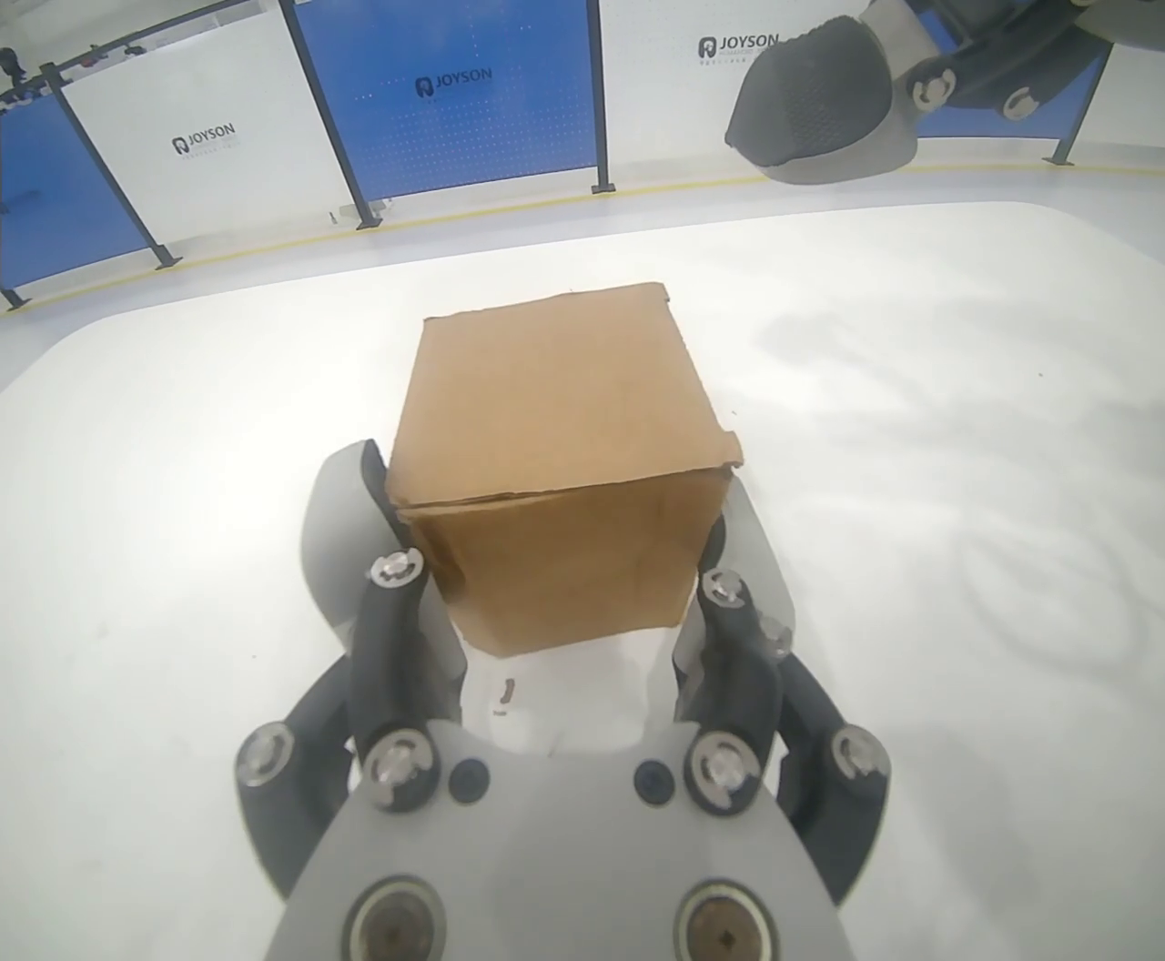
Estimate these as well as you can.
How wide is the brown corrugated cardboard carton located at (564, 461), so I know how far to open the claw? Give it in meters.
0.075 m
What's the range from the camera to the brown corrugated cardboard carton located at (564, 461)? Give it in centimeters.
9.6 cm
